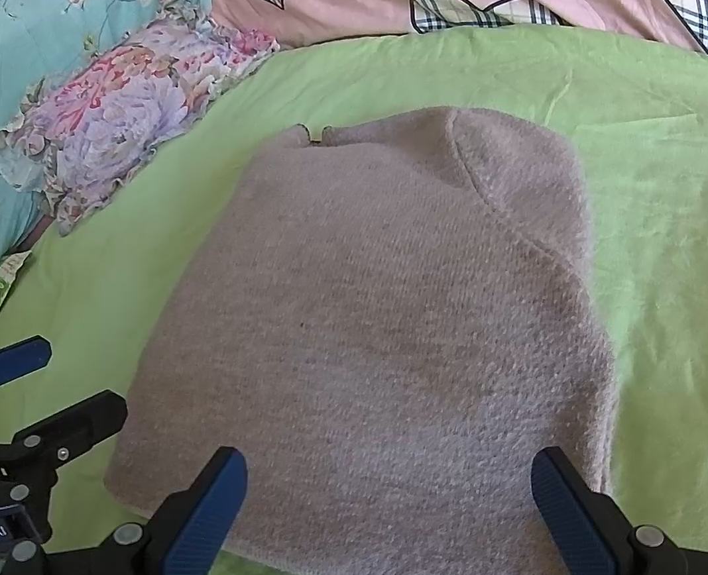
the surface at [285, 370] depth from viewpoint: 16.9 cm.
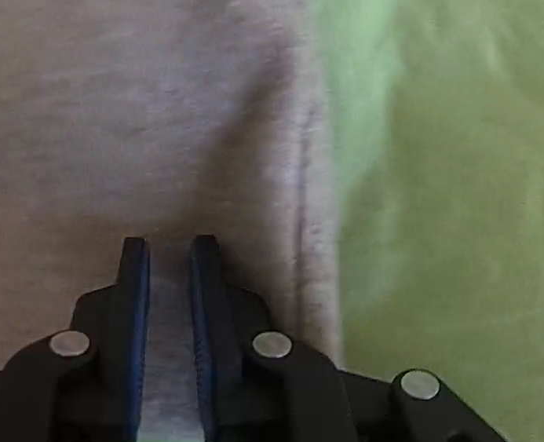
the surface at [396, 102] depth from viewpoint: 14.4 cm.
